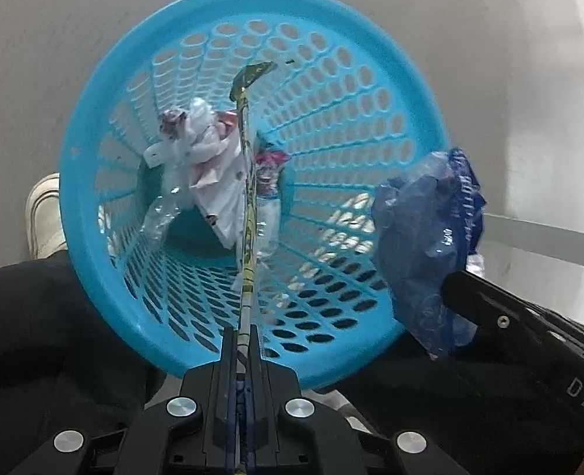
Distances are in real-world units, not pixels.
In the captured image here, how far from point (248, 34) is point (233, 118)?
141mm

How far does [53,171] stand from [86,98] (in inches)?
10.10

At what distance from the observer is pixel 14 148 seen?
0.323 m

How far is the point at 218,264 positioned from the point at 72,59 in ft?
1.034

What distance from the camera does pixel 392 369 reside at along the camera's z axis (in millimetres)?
285

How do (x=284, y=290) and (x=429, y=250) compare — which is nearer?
(x=429, y=250)

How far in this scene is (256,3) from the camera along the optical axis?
7.51 inches

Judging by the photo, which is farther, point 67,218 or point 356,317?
point 356,317

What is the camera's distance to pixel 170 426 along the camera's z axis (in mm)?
69

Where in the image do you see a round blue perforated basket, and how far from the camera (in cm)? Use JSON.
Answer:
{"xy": [141, 59], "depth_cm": 17.3}

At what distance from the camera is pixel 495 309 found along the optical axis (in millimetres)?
132

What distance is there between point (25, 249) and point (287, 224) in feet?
1.081

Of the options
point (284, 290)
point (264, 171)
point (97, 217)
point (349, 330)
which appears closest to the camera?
point (97, 217)

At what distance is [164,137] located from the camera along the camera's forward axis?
0.331m

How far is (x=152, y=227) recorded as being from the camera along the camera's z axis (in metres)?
0.326

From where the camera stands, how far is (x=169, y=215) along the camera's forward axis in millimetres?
347

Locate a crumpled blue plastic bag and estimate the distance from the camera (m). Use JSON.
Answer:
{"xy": [432, 228], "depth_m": 0.162}

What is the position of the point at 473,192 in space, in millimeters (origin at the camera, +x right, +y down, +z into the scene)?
(93, -23, 165)

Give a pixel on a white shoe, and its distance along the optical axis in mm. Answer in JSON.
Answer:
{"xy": [42, 211], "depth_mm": 309}

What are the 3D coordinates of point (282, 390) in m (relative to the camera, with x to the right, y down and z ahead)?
(-0.002, 0.041, 0.091)
